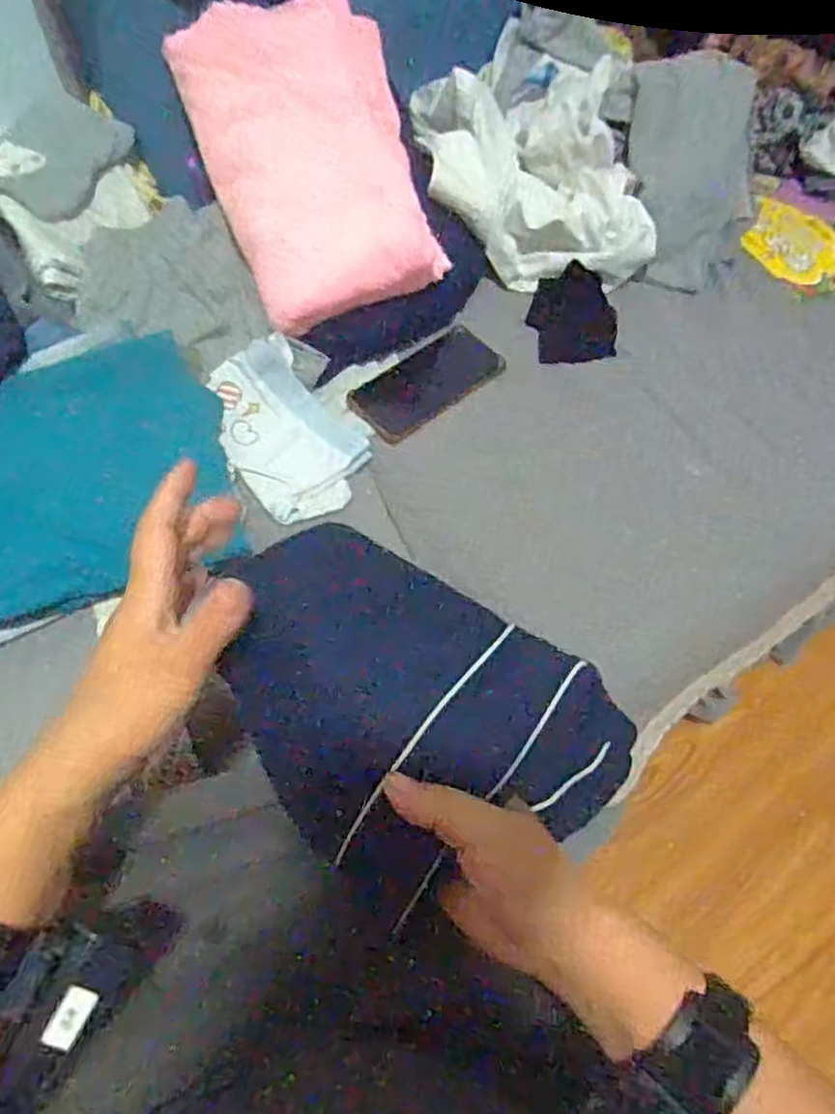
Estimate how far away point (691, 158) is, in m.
0.785
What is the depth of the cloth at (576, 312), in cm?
76.6
